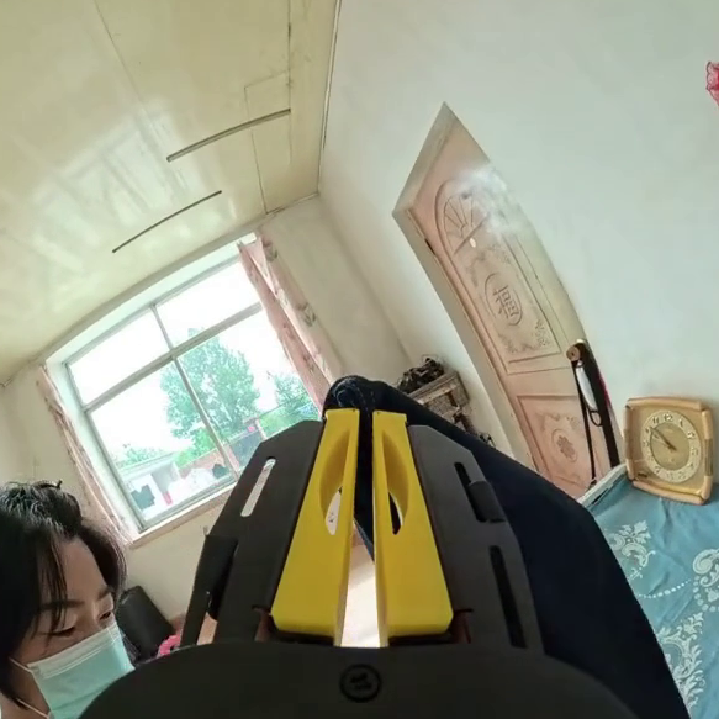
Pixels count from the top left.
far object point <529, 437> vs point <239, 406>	point <239, 406>
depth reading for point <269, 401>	3.0 m
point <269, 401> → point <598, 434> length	2.6 m
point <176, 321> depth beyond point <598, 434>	1.9 m
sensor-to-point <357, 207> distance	2.4 m
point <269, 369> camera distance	3.1 m
